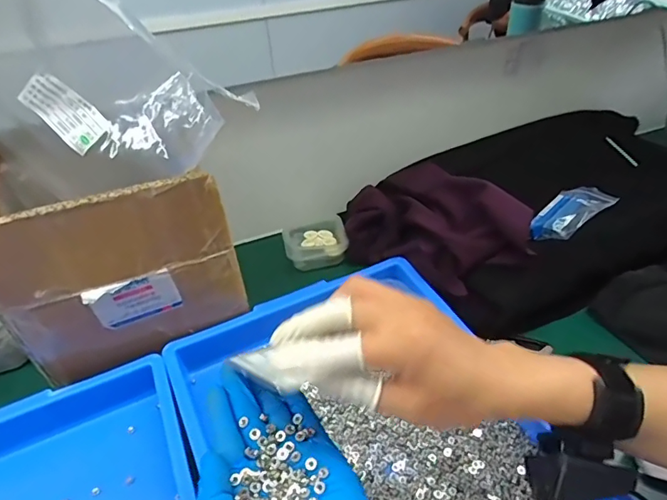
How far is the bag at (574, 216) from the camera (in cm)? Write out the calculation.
Edges: (532, 239), (598, 189)
True size: about 10.7 cm
Size in pixels = sqrt((598 - 532)^2 + (239 - 189)^2) = 83 px
Focal length: about 480 px
Depth = focal length * true size / size in pixels = 480 * 10.7 / 83 = 61.9 cm
